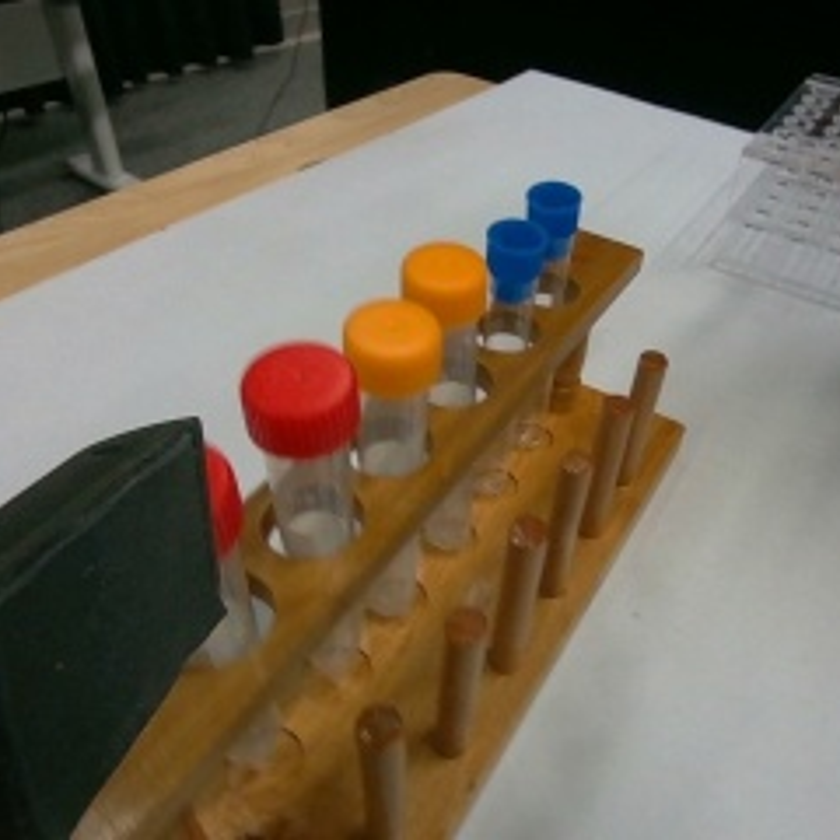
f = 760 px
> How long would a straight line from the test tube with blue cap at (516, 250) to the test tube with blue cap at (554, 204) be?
The test tube with blue cap at (516, 250) and the test tube with blue cap at (554, 204) sit about 3.0cm from each other.
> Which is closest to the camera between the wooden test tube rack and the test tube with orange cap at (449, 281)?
Comparing the wooden test tube rack and the test tube with orange cap at (449, 281), the smaller distance from the camera belongs to the test tube with orange cap.
